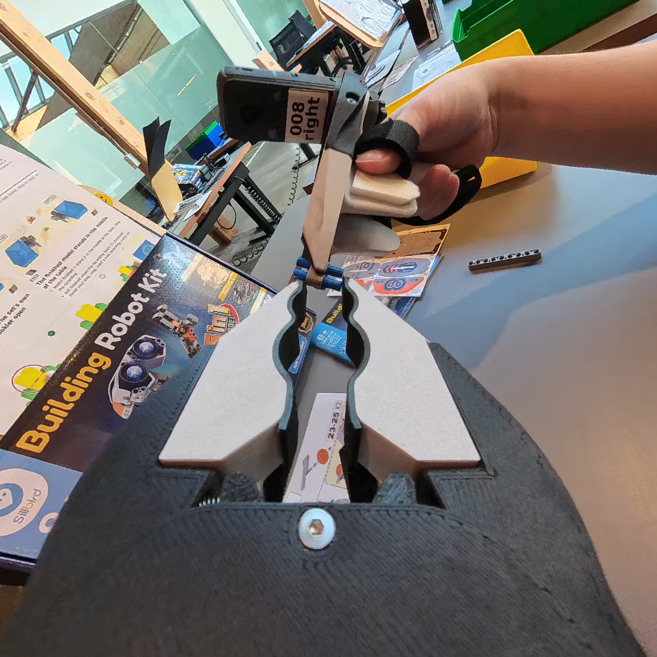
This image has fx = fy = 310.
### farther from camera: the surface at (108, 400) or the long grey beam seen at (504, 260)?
I think the long grey beam seen at (504, 260).

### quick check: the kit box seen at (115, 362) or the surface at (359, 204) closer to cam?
That would be the surface at (359, 204).

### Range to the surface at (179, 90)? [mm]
Looks like 4389 millimetres.

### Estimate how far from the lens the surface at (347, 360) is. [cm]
Estimated at 39 centimetres.

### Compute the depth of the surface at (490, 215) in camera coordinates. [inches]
16 inches from the camera.

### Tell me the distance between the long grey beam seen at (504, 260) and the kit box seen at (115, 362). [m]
Close to 0.42 metres.

